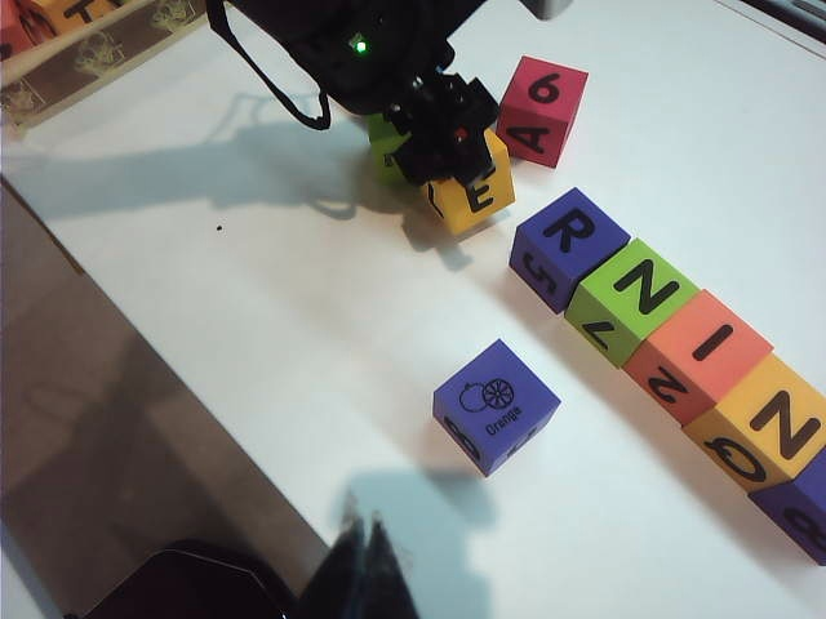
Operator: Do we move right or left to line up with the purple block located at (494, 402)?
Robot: right
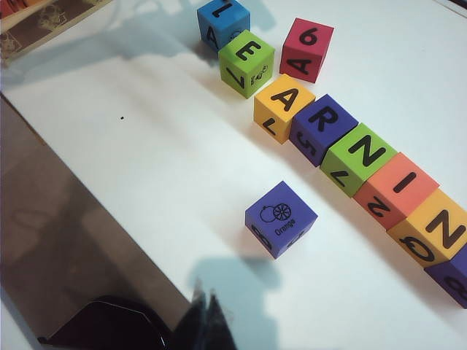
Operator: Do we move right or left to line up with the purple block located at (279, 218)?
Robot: right
